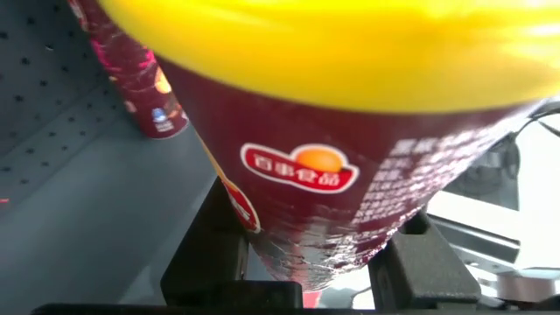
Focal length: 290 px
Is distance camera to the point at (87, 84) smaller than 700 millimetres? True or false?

True

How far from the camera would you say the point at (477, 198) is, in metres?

0.457 metres

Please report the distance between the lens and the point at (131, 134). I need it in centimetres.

33.6 centimetres

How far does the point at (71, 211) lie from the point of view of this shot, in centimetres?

27.6 centimetres

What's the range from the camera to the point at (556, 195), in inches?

17.6 inches

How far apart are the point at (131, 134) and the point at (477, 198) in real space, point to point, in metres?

0.517 metres

